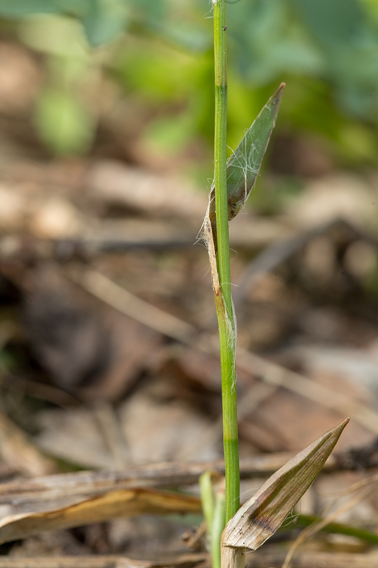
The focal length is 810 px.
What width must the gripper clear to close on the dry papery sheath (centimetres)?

0.5 centimeters

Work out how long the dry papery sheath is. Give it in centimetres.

2.4 centimeters

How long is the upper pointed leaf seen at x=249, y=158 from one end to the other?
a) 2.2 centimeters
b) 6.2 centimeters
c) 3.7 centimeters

a

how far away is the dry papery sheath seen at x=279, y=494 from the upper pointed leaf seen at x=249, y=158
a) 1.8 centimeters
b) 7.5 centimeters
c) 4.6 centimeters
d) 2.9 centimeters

c

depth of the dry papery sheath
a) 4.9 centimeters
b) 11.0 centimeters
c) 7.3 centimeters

b

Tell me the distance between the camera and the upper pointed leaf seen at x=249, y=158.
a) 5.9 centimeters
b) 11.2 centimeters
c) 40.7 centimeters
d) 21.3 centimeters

b

